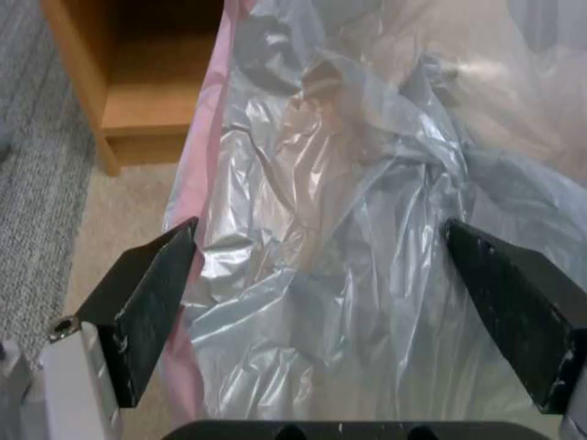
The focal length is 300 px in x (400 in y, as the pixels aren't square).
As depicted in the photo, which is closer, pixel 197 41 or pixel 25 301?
pixel 25 301

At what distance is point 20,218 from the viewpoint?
39.8 cm

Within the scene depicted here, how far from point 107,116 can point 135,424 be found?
0.972 feet

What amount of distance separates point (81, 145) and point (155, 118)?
0.15 meters

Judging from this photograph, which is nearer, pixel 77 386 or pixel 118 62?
pixel 77 386

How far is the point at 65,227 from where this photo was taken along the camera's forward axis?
40.1 centimetres

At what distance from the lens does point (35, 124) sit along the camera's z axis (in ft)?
1.56

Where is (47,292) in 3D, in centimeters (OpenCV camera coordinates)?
(-29.8, 6.7, 35.9)

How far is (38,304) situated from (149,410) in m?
0.17

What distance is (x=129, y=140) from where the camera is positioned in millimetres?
425

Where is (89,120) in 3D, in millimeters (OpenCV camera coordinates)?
(-263, -95, 384)

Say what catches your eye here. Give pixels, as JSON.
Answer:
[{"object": "bag", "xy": [343, 183]}]

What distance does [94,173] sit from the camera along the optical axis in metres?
0.45

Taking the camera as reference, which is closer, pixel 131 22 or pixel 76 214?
pixel 76 214

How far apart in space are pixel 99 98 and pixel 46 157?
0.14 meters

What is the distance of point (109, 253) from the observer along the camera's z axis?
0.39 m

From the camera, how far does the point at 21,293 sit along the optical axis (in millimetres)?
354

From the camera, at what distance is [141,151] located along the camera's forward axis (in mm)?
442
